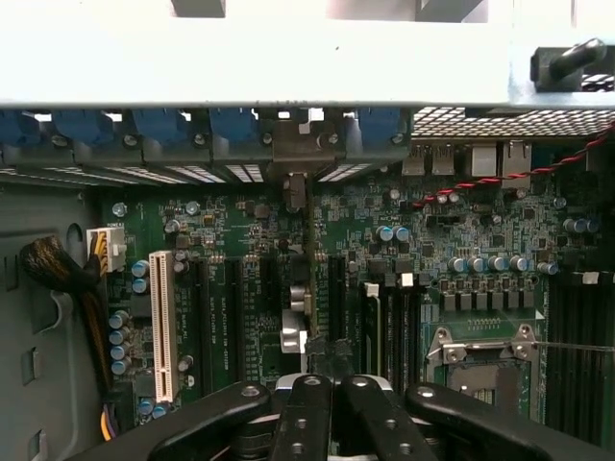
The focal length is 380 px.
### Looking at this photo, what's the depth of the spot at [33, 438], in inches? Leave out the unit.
6.6

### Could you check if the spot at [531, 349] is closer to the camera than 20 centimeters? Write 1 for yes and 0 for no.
0

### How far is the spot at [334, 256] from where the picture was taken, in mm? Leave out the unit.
225

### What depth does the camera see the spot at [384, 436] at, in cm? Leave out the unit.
7.8

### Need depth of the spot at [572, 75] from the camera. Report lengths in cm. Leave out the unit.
8.1

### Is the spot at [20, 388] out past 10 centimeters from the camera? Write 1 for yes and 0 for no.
1

